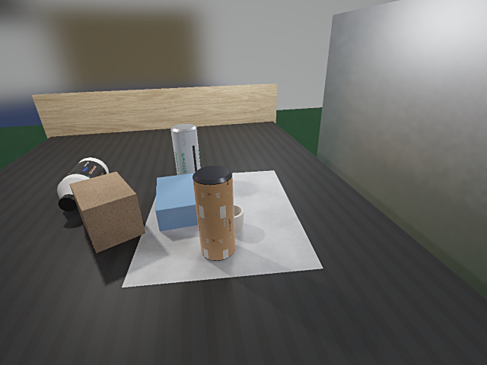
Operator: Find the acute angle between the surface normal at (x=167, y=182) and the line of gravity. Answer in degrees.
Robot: 0°
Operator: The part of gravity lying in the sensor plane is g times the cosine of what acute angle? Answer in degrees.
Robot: 27°
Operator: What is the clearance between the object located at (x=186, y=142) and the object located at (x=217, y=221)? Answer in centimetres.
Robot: 19.4 cm
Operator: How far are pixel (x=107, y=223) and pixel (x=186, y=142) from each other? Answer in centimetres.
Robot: 22.3 cm
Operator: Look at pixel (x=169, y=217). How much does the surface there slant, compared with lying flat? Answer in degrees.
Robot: 90°
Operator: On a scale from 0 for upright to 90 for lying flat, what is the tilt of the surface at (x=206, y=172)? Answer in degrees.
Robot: 90°
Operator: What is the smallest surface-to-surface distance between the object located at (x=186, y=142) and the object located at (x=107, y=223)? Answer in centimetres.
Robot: 12.4 cm
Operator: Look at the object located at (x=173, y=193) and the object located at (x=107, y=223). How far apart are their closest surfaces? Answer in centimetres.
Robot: 2.3 cm
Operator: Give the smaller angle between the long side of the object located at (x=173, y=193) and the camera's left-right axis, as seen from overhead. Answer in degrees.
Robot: 75°
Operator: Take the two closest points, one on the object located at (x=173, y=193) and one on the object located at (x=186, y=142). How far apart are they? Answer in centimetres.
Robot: 1.4 cm
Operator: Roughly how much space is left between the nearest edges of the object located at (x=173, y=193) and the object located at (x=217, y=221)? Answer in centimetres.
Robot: 5.1 cm
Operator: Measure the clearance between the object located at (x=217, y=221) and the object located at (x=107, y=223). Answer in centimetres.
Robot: 11.0 cm
